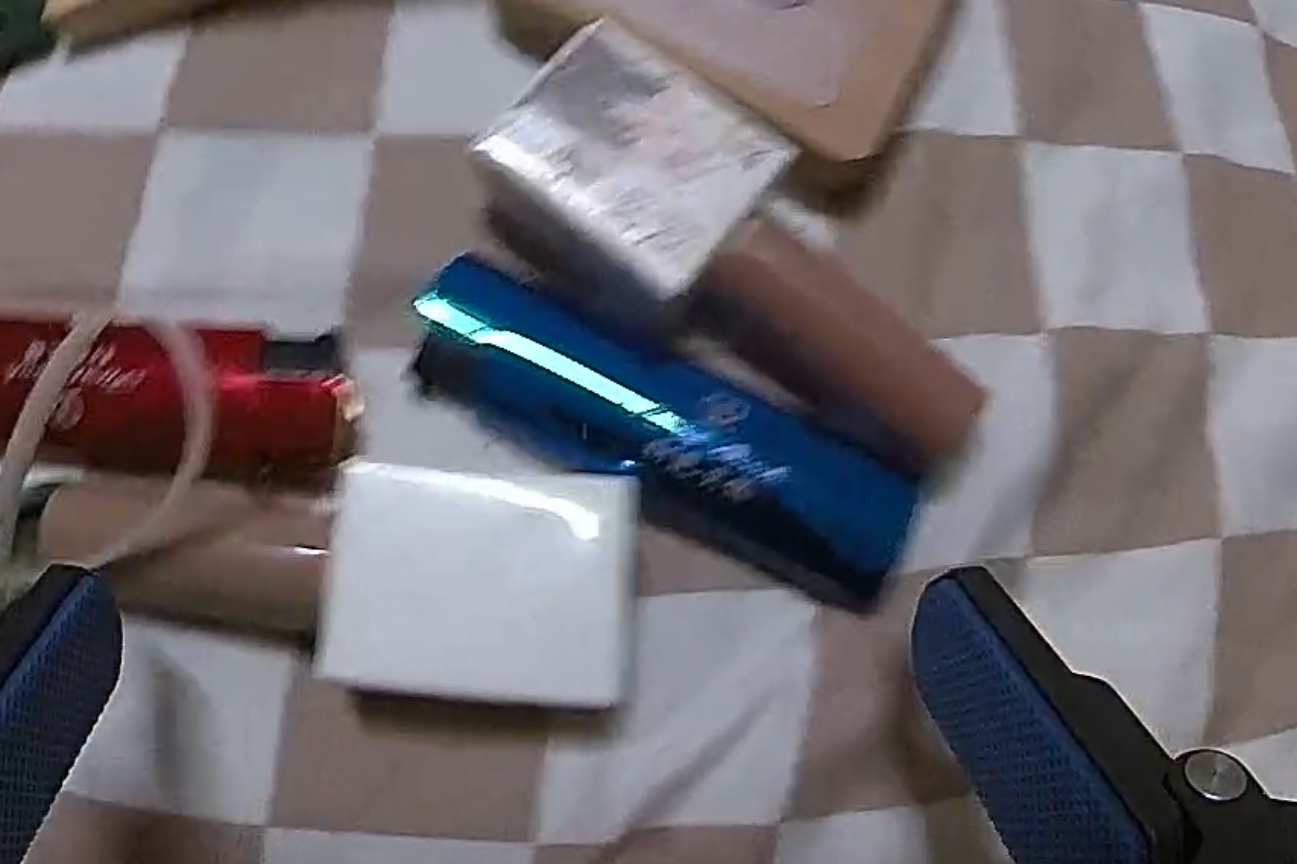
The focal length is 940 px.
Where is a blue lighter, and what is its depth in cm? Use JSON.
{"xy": [737, 469], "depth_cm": 12.9}
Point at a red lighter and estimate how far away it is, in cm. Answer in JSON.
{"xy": [289, 409], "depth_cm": 13.4}
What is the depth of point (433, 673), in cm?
11.3
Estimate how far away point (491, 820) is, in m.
0.12
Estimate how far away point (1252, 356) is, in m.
0.14
